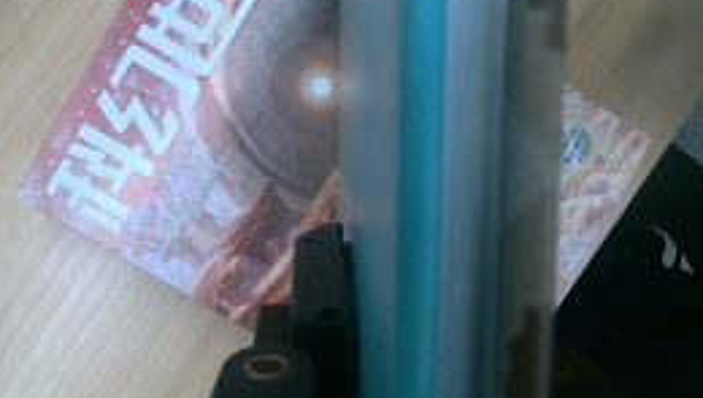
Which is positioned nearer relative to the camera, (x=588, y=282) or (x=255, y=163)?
(x=255, y=163)

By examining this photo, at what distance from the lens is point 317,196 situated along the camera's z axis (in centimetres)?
28.9

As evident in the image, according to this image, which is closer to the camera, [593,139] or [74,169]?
[74,169]

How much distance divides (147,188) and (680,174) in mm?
439

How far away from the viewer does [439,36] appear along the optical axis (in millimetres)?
50

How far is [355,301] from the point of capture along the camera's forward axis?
9.2 centimetres

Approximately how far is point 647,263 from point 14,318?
0.429 meters

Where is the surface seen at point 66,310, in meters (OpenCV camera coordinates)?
(-0.160, 0.062, 0.314)

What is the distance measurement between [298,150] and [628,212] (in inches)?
12.64

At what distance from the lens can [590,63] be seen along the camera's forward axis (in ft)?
1.172

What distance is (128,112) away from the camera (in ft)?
0.913

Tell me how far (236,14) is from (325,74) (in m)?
0.051

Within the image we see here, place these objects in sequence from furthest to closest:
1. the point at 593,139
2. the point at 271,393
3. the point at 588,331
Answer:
the point at 588,331, the point at 593,139, the point at 271,393

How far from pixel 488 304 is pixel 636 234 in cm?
47.0

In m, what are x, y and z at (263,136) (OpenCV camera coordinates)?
(-0.043, -0.030, 0.286)

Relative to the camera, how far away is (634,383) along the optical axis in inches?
14.40

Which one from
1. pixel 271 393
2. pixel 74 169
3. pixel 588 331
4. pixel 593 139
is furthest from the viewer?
pixel 588 331

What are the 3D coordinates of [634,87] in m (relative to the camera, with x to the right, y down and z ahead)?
(0.165, -0.065, 0.361)

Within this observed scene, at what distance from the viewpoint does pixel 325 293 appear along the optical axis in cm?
9.4

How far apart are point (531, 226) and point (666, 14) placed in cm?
37.3

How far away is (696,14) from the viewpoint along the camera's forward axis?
366 millimetres

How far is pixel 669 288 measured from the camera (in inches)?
17.05

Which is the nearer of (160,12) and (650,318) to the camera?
(160,12)
